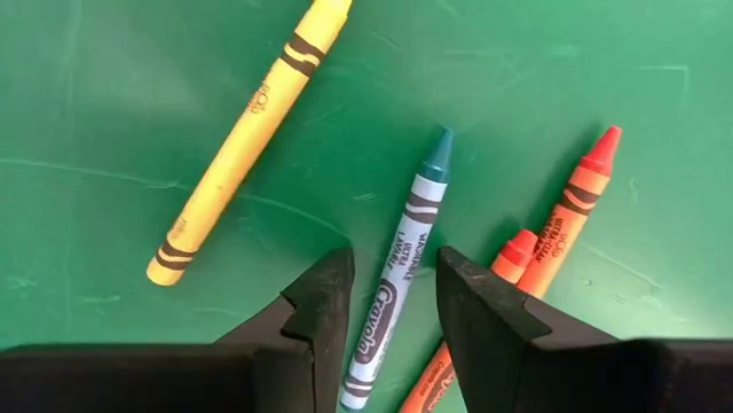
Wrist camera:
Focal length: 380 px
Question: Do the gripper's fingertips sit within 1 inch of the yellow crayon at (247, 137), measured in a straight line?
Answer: No

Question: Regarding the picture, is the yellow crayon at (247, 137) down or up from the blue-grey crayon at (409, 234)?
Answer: Up

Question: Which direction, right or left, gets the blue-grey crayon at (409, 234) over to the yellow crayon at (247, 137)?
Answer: Left

